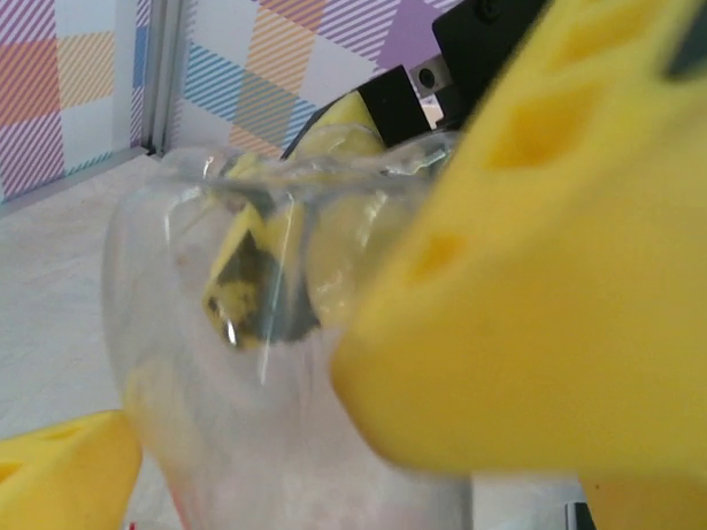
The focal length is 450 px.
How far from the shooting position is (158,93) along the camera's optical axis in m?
0.673

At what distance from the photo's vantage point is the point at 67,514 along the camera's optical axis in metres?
0.071

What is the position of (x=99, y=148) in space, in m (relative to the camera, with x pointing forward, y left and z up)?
(0.645, 0.367, 0.168)

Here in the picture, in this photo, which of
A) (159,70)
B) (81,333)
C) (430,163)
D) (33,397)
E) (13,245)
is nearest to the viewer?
(430,163)

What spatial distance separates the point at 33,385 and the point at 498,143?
46.0 cm

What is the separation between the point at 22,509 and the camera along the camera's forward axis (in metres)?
0.062

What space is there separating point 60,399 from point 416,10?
556mm

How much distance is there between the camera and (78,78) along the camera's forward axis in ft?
1.806

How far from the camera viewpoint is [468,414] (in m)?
0.037

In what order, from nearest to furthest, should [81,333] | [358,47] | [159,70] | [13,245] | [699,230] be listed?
1. [699,230]
2. [81,333]
3. [13,245]
4. [358,47]
5. [159,70]

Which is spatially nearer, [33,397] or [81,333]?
[33,397]

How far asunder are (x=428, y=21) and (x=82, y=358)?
527mm

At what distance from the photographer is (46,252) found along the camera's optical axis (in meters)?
0.487

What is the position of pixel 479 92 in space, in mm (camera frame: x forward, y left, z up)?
(126, -35, 48)

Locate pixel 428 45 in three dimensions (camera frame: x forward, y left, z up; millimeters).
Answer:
(553, -92, 271)

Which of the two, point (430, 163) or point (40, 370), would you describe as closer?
point (430, 163)

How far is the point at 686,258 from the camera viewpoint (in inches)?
1.21

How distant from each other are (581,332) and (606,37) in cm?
3.1

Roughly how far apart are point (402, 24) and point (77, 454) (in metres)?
0.587

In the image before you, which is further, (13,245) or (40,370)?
(13,245)

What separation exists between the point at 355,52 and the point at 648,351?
0.619 meters

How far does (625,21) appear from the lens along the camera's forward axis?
0.043m

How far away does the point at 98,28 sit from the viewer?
0.539 m
